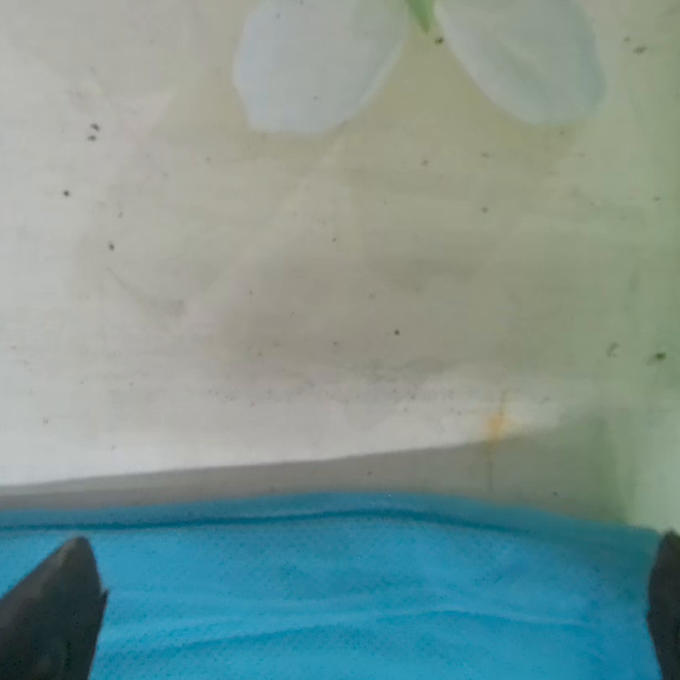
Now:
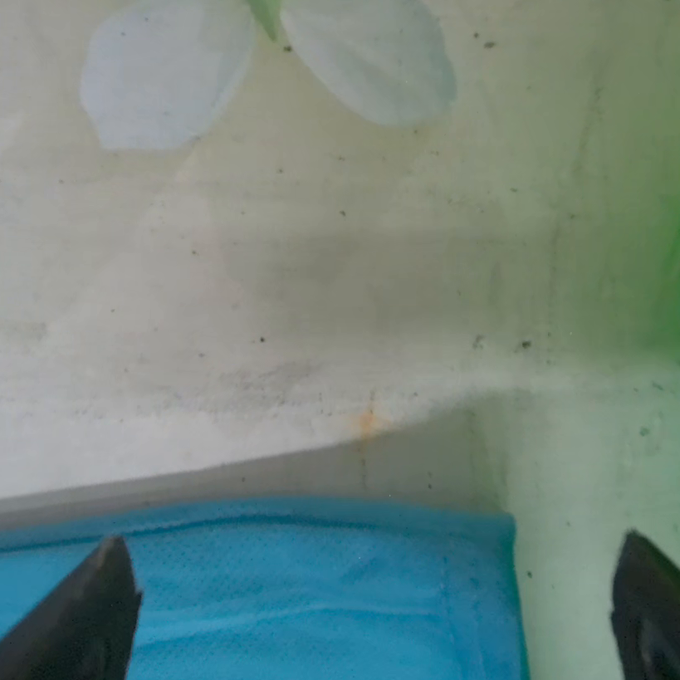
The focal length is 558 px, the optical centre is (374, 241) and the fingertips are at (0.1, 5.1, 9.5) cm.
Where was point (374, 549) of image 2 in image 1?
[516, 553]
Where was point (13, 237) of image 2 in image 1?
[158, 212]
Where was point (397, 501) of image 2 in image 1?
[530, 506]
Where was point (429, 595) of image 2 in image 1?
[574, 605]
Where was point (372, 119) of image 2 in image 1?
[519, 117]
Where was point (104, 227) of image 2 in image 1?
[247, 207]
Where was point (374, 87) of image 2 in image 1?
[522, 85]
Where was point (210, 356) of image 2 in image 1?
[344, 345]
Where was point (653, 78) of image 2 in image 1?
out of view
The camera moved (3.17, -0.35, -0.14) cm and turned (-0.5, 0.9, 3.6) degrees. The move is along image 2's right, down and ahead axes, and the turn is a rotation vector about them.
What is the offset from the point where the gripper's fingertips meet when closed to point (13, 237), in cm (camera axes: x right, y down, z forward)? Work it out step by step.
Same point in image 1: (158, 212)
Lens distortion: small
With the camera's turn undone = (158, 212) rotated by (0.5, -0.9, -3.6) degrees = (146, 221)
Parallax in x = 146 - 13 = 133 px
Pixels from centre = 146 - 374 = -228 px
Depth = (focal length * move right - pixels from centre * move ahead) / parallax = (558 * 3.17 - (-228) * (-0.14)) / 133 = (1768.86 - 31.92) / 133 = 1736.94 / 133 = 13.1 cm
Right of the camera = (x - centre x) * depth / focal length = (13 - 374) * 13.1 / 558 = -8.5 cm
Down from the camera = (y - centre y) * depth / focal length = (237 - 241) * 13.1 / 558 = -0.1 cm
From the fingertips = (right, down, depth) - fingertips = (-8.5, -0.1, 13.1) - (0.1, 5.1, 9.5) = (-8.6, -5.2, 3.6) cm
Between the fingers? no
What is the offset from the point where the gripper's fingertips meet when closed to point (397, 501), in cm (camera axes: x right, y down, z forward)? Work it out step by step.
Same point in image 1: (530, 506)
Lens distortion: small
With the camera's turn undone = (530, 506) rotated by (0.5, -0.9, -3.6) degrees = (536, 489)
Parallax in x = 536 - 397 = 139 px
Pixels from centre = 536 - 374 = 162 px
Depth = (focal length * move right - pixels from centre * move ahead) / parallax = (558 * 3.17 - 162 * (-0.14)) / 139 = (1768.86 - (-22.68)) / 139 = 1791.54 / 139 = 12.9 cm
Right of the camera ~ 0.5 cm
Down from the camera ~ 5.6 cm
From the fingertips = (right, down, depth) - fingertips = (0.5, 5.6, 12.9) - (0.1, 5.1, 9.5) = (0.4, 0.5, 3.4) cm
Between the fingers? no
